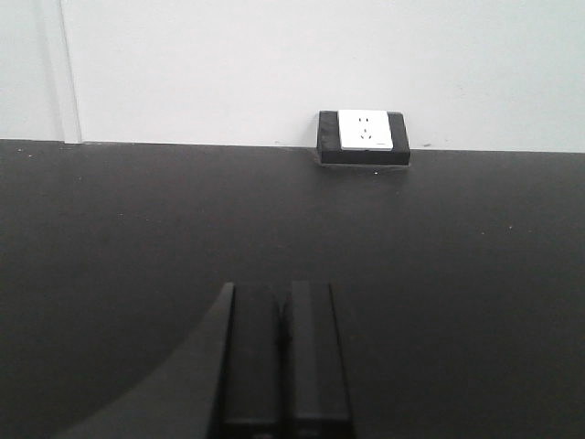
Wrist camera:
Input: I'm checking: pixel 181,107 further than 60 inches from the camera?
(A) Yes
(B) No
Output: (B)
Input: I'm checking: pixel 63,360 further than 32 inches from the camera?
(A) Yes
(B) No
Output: (B)
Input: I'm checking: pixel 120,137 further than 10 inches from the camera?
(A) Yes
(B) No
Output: (A)
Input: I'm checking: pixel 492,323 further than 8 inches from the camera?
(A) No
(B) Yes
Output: (B)
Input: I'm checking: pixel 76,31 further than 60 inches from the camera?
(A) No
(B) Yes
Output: (A)
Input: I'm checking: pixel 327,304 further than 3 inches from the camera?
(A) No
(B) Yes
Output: (B)
